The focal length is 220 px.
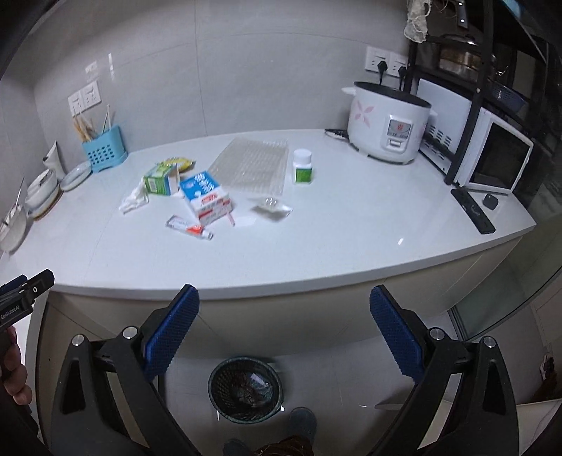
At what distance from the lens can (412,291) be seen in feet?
1.555

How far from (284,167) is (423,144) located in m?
0.493

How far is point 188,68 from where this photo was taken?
18.31 inches

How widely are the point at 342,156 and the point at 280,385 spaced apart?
787 mm

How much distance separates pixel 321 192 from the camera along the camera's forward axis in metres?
0.438

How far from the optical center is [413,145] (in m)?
0.486

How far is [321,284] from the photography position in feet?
1.051

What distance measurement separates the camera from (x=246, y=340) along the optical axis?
0.580 metres

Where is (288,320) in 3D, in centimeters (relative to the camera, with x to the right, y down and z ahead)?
(0.4, 21.0, 46.5)

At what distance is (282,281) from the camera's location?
0.988 feet

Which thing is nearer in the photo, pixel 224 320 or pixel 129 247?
pixel 129 247

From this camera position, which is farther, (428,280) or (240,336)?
(240,336)

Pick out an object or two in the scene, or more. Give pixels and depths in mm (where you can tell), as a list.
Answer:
- white pill bottle (302, 167): 425 mm
- dark mesh bin (244, 389)

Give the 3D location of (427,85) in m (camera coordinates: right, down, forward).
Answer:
(0.458, -0.468, 0.474)

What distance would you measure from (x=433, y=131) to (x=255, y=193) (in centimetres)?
59.1

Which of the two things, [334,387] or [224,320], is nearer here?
[224,320]

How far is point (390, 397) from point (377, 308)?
1.123 m

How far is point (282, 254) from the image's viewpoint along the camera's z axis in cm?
33.3
